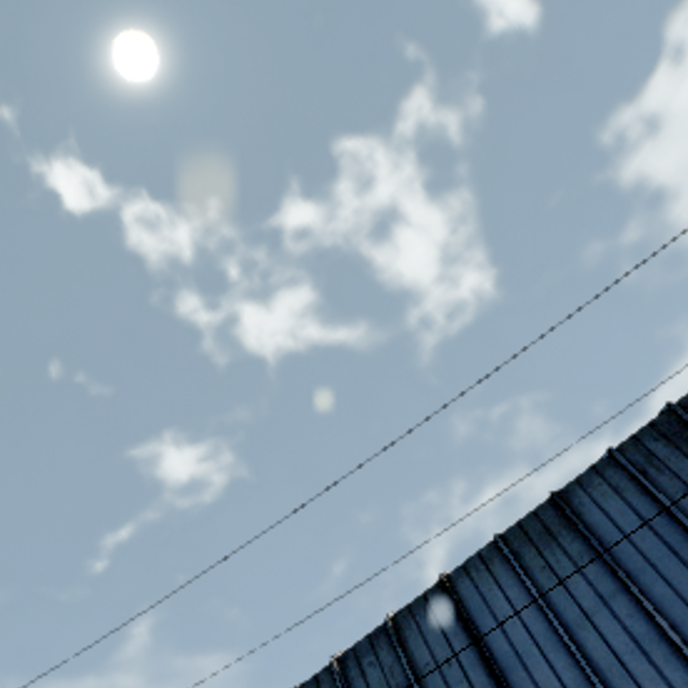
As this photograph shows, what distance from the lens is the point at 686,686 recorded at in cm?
1138

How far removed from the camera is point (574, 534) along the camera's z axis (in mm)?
14732

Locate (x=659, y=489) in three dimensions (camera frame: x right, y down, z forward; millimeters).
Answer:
(5860, 2769, 14335)

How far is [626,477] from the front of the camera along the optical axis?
15.0 meters

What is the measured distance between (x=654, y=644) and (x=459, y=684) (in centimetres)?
364

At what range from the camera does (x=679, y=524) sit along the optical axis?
13.5 m

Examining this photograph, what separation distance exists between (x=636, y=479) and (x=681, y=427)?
1359mm

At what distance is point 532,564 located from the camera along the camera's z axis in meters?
14.8

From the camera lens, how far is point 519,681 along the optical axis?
13.1 metres

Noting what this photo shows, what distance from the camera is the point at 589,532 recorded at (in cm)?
1457

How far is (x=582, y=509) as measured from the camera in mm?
15059

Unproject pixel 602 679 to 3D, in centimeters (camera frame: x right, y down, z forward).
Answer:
(428, 558, 1228)

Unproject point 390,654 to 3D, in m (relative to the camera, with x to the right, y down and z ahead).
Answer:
(0.94, 6.34, 15.28)

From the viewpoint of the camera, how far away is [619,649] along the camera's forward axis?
1248 centimetres
